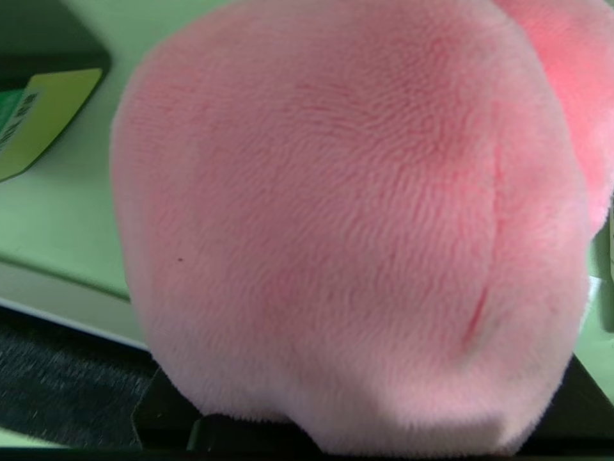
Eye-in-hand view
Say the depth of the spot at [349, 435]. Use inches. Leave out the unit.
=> 2.5
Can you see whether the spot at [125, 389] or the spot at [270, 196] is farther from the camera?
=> spot at [125, 389]
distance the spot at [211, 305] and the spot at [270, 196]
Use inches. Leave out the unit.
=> 0.8
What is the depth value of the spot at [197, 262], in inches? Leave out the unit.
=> 2.6
